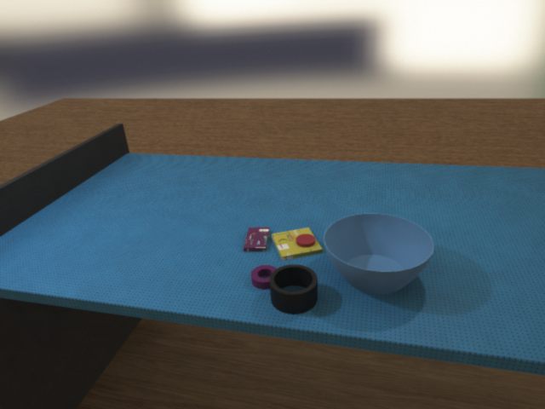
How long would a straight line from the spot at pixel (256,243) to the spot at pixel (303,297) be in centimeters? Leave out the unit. 25.1
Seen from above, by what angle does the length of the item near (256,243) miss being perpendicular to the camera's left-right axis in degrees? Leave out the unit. 7
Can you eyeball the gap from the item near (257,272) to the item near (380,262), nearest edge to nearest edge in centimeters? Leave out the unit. 11.1
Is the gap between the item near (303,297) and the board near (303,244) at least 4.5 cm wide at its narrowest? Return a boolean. True
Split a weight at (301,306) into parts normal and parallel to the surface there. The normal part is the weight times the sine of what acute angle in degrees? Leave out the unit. 0
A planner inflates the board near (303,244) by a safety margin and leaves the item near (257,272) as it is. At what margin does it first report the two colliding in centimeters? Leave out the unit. 4.9
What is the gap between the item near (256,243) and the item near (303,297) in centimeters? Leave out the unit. 13.0
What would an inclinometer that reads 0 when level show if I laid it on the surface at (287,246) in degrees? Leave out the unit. 3
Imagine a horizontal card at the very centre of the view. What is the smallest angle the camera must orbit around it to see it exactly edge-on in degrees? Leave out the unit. 28
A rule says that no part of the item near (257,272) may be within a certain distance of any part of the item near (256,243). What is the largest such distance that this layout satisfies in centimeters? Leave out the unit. 7.7
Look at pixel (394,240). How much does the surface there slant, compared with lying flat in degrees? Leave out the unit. 61
